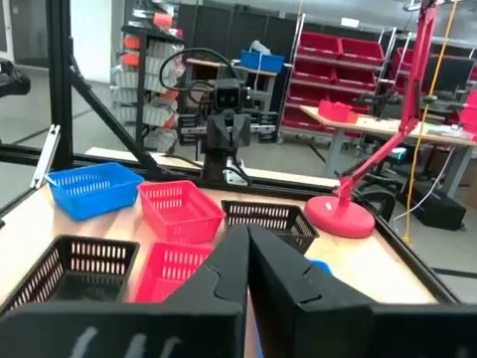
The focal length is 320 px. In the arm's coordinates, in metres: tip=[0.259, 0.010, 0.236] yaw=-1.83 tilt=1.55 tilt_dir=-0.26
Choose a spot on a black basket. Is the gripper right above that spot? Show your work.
Black basket: at (80, 271)
Spot straight below the gripper: below the picture
Error right in the picture: about -0.166 m
Error up in the picture: about 0.263 m
Picture right, in the arm's axes = (cos(yaw), sin(yaw)) = (cos(-1.83), sin(-1.83)) = (-0.256, -0.967)
Picture up, in the arm's axes = (-sin(yaw), cos(yaw)) = (0.967, -0.256)
Move = error right * picture right + error up * picture up = -0.166 * (-0.256, -0.967) + 0.263 * (0.967, -0.256) = (0.297, 0.093) m
Target = tip + move = (0.259, 0.010) + (0.297, 0.093) = (0.556, 0.103) m
Length of the move = sqrt(0.297^2 + 0.093^2) = 0.311 m
Lined up (within 0.02 m)? 0.311 >= 0.02, so no
